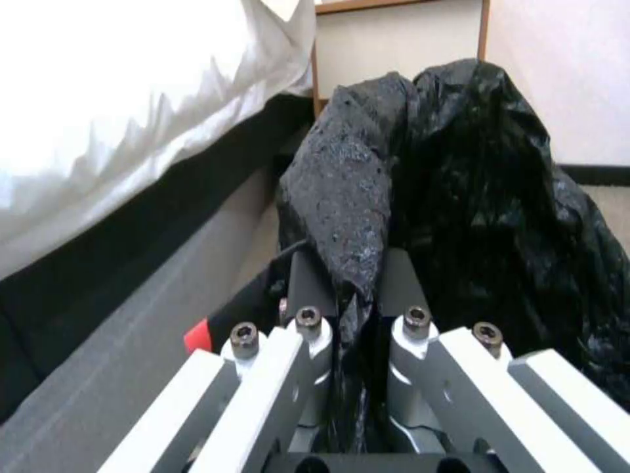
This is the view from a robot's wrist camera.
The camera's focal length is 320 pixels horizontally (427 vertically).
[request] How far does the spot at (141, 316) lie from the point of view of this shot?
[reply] 461 millimeters
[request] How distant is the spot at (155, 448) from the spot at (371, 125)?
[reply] 112 millimeters
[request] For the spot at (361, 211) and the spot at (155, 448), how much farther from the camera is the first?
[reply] 47 millimeters
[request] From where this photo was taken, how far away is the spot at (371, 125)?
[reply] 135 millimeters
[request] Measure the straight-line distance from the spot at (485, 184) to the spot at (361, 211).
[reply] 114 millimeters
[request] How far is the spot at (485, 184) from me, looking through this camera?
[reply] 187 millimeters
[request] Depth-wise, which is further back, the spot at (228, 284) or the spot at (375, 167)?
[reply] the spot at (228, 284)
